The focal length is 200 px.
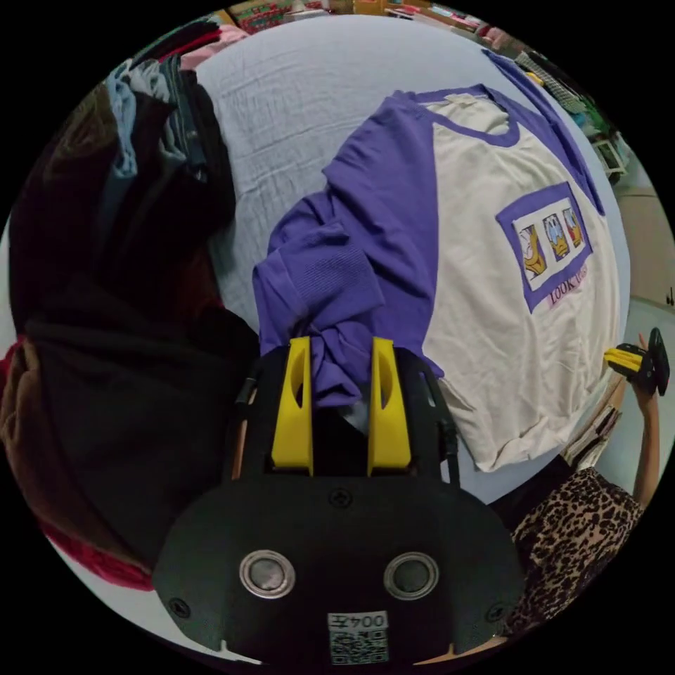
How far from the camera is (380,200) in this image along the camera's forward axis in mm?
156

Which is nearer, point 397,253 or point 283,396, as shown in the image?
point 283,396

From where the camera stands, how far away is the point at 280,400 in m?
0.080

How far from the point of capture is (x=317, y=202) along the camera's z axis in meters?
0.159

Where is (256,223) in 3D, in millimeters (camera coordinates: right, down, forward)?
(-87, -125, 172)

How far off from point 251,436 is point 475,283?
0.229 metres

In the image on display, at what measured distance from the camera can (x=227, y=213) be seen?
0.516 feet

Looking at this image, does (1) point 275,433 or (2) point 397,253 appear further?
(2) point 397,253

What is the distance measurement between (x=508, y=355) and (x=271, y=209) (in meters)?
0.317

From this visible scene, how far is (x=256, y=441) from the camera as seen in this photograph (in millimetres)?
64

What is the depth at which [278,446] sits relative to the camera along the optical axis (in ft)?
0.209

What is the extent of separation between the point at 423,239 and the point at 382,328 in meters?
0.097

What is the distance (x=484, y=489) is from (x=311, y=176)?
1.915ft

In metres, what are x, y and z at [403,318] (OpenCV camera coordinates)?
(0.062, -0.025, 0.187)

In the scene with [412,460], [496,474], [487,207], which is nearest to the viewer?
[412,460]

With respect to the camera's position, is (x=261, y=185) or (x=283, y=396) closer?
(x=283, y=396)

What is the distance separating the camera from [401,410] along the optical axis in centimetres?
7.7

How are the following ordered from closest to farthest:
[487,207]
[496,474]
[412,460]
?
[412,460]
[487,207]
[496,474]

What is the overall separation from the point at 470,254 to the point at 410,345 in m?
0.116

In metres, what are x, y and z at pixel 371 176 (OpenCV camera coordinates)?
(0.031, -0.163, 0.151)

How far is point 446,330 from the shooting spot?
0.194m

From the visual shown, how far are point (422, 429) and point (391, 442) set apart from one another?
15mm

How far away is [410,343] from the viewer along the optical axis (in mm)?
193
